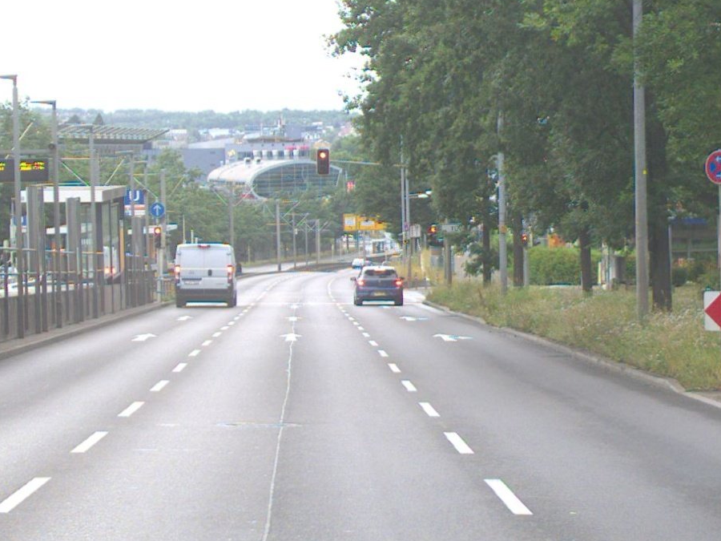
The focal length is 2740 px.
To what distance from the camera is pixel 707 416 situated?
2879 cm

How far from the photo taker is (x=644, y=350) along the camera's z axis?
41.3m

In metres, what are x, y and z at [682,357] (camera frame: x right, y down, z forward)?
(4.33, 1.17, 36.91)

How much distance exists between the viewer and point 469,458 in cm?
2283

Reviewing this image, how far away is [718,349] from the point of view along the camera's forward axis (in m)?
35.8

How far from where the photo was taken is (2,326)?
152 feet

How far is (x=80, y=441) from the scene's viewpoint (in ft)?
80.5

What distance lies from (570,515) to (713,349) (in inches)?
737

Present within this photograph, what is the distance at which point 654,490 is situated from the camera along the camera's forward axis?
1949 cm

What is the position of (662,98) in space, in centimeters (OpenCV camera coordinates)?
(481, -272, 4393)

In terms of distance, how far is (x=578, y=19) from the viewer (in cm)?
4425

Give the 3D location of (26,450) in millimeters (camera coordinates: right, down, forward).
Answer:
(-2850, 1520, 23330)

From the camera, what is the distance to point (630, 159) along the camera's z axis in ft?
156
